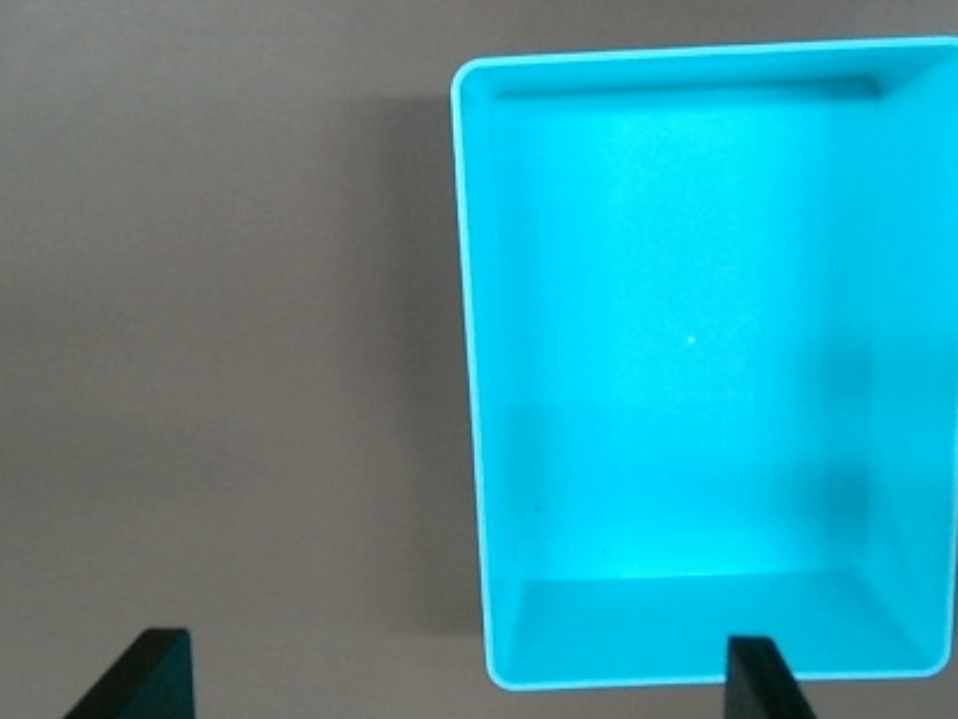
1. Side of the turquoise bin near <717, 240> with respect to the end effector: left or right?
right
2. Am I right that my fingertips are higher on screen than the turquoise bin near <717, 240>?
no
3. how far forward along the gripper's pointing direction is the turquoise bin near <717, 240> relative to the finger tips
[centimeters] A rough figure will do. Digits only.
38
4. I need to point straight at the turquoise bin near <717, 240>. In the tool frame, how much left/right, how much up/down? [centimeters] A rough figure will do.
right by 13, up by 6
